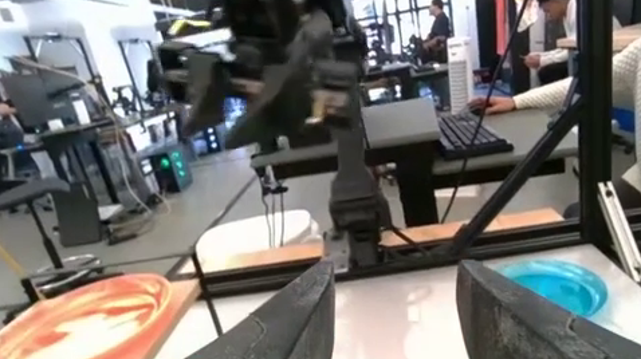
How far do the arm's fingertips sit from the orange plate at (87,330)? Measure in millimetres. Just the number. 408
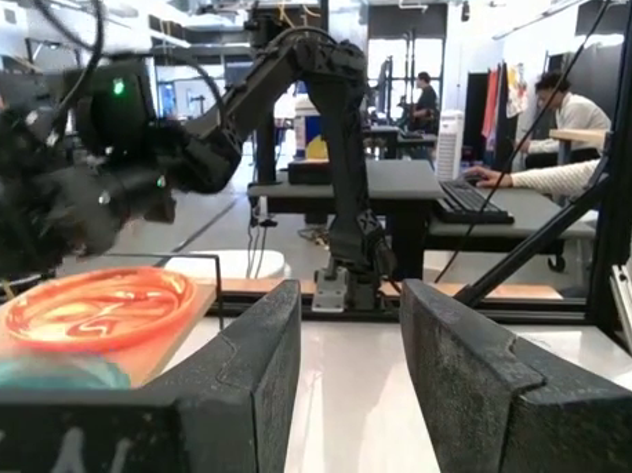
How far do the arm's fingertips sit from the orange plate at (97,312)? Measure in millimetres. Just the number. 351
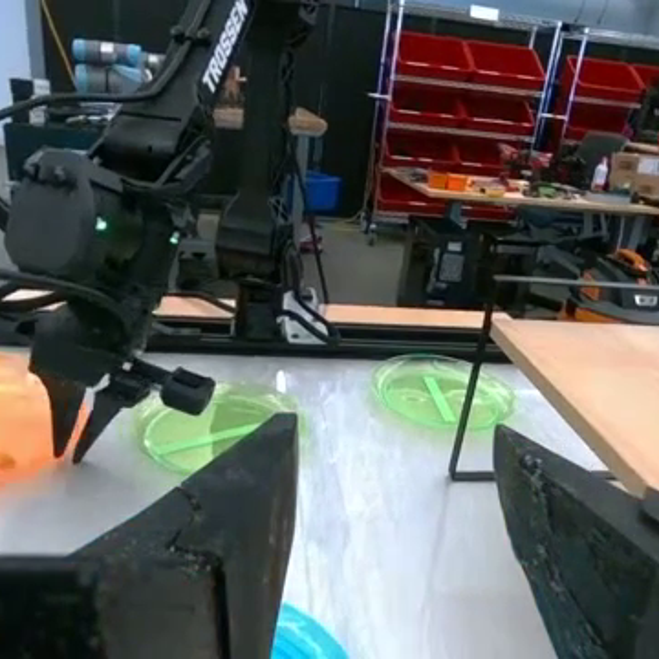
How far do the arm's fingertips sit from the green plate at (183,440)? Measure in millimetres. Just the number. 416
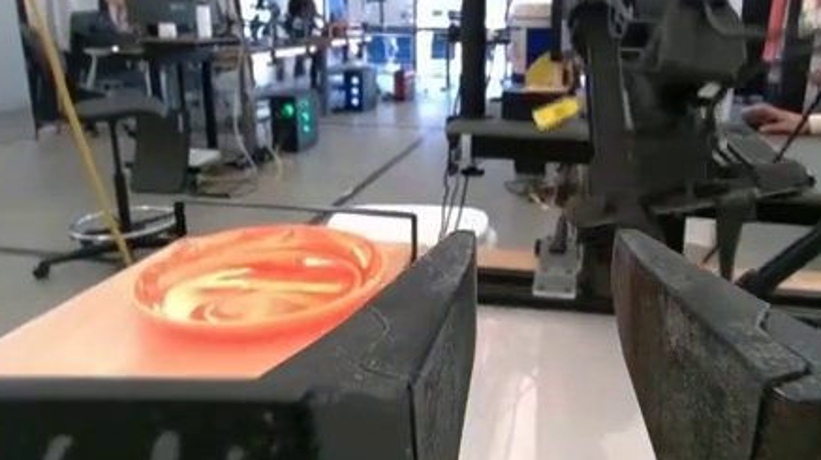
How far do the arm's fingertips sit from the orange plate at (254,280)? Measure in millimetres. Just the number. 345
